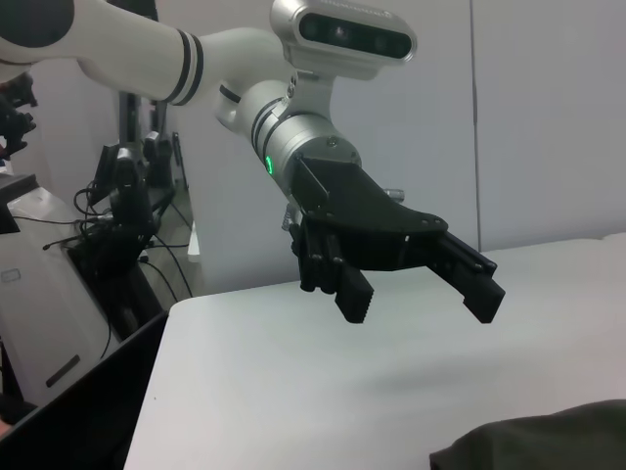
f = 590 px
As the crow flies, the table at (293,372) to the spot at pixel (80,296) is 126.2 centimetres.
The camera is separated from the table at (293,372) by 55.7 centimetres.
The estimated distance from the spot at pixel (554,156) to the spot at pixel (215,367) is 53.2 centimetres.
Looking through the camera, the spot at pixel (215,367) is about 58.8 centimetres away.
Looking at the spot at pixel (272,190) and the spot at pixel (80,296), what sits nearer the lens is the spot at pixel (272,190).
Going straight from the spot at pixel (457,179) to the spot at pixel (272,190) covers 24.9 centimetres.
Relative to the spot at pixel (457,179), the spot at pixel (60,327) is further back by 82.5 centimetres.
